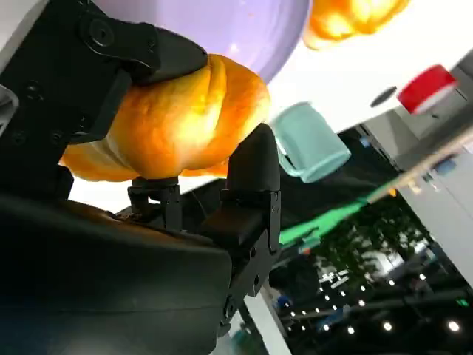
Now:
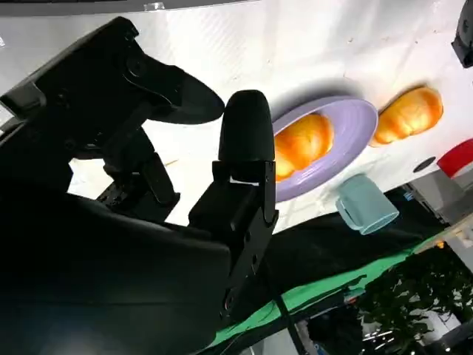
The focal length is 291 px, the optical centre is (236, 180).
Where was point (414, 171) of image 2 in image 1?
[371, 105]
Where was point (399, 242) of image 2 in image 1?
[352, 192]
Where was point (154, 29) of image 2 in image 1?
out of view
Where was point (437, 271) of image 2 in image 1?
[388, 217]
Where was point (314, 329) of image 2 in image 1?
[274, 278]
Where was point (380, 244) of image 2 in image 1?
[333, 194]
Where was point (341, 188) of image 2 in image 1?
[280, 122]
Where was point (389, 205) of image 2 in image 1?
[338, 143]
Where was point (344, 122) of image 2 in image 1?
out of view
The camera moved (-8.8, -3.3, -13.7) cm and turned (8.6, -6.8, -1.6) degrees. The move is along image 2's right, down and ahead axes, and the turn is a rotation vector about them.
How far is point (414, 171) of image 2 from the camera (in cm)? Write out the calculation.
Same point in image 1: (371, 105)
Lens distortion: small
Without the rotation = (371, 105) rotated by (-8.6, 6.8, 1.6) degrees = (413, 151)
Disparity in y = 151 − 171 = -20 px
Pixels from centre = 151 − 180 = -29 px
Depth = (focal length × move down − pixels from centre × move ahead) ÷ disparity = (291 × (-3.3) − (-29) × (-13.7)) ÷ (-20) = (-960.3 − 397.3) ÷ (-20) = -1357.6 ÷ (-20) = 67.9 cm
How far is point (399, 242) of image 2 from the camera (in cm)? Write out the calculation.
Same point in image 1: (352, 192)
Lens distortion: small
Without the rotation = (352, 192) rotated by (-8.6, 6.8, 1.6) degrees = (396, 242)
Disparity in x = 396 − 399 = -3 px, too small to triangulate
Depth by eye ≈ 102.7 cm
